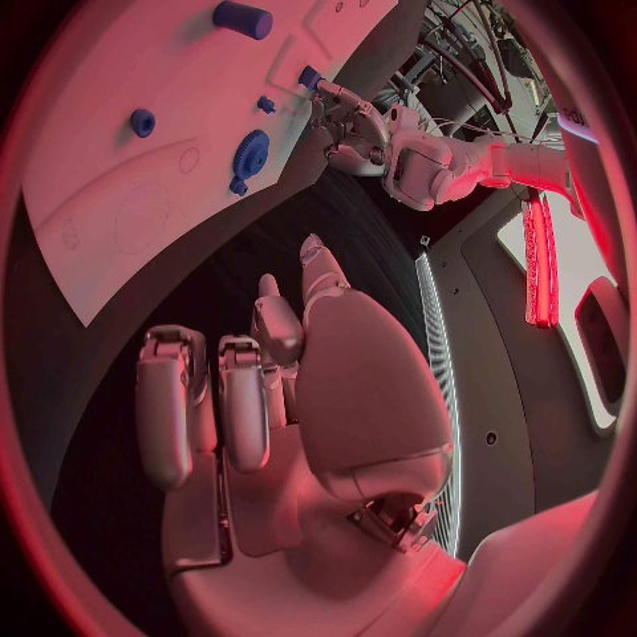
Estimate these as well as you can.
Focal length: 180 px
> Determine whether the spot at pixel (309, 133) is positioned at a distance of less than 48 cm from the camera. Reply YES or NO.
YES
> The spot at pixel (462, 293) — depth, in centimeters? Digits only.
159.7
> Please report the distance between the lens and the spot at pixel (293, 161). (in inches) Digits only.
14.6
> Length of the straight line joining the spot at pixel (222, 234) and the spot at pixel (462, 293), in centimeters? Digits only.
226.6
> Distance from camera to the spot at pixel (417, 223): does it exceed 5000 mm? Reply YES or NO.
NO
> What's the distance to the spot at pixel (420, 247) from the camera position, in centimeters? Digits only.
235.8
